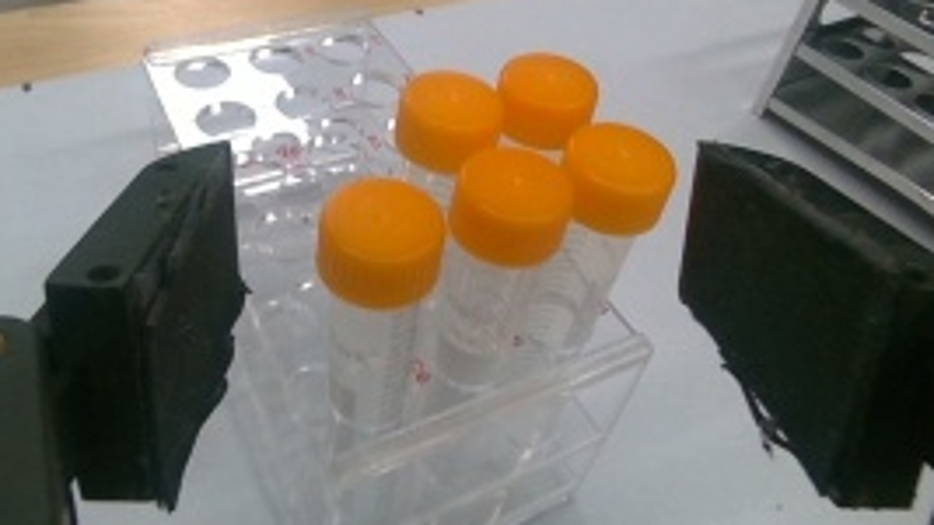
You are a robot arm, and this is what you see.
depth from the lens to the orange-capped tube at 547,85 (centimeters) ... 15.5
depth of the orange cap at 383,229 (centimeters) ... 12.3
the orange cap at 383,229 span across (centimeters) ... 2.0
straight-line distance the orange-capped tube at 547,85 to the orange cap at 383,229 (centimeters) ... 5.4
